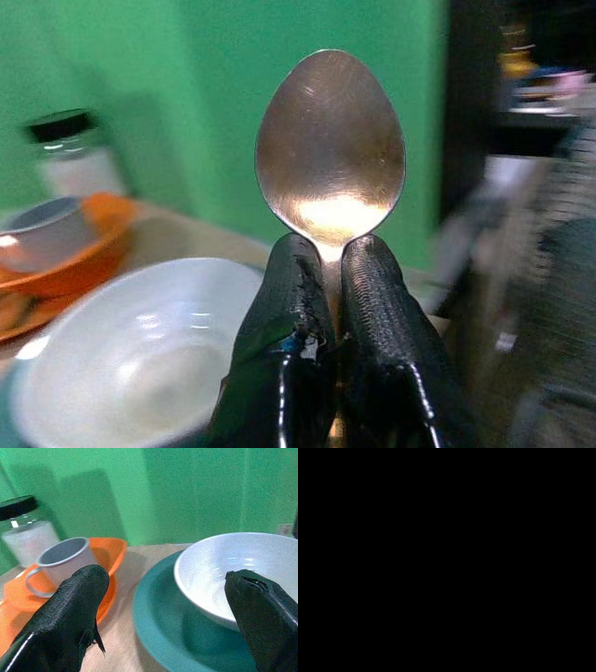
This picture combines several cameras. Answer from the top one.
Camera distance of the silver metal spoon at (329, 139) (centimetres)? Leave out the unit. 10.7
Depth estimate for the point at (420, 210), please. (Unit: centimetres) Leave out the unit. 26.6
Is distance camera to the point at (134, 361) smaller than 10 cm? no
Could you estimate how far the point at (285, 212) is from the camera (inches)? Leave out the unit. 4.2
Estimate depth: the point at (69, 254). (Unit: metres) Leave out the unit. 0.375
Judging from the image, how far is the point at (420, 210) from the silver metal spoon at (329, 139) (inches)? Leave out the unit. 7.0
